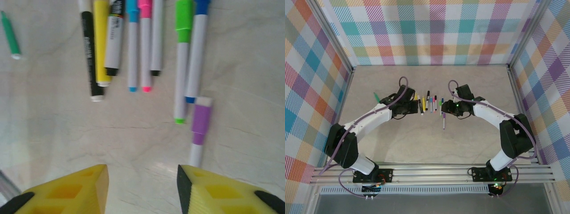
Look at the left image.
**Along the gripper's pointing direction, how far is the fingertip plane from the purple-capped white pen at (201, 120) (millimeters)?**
Along where the gripper points, the separation between its tips and the purple-capped white pen at (201, 120) is 61 millimeters.

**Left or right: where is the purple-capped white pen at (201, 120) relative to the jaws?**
To line up with the purple-capped white pen at (201, 120), the gripper must shift right.

